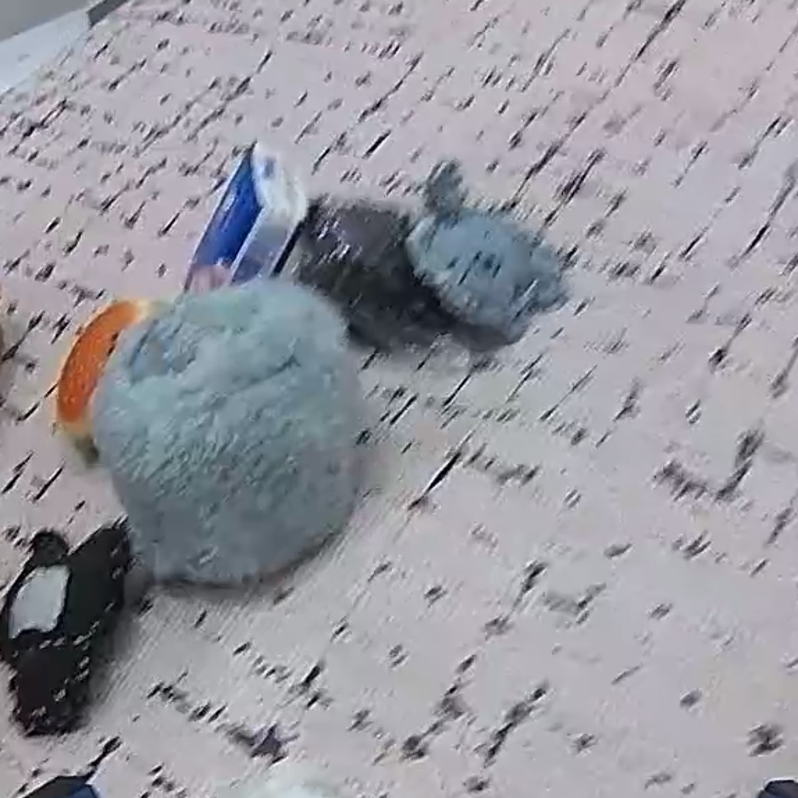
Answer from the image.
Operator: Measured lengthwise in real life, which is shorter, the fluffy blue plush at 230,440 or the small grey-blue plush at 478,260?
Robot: small grey-blue plush
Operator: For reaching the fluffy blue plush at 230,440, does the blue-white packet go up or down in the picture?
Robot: down
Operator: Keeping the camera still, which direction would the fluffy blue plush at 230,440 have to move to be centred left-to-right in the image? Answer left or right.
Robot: right
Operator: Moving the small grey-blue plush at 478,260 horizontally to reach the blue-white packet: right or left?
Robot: left
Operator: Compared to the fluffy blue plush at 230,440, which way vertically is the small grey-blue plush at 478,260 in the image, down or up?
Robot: up
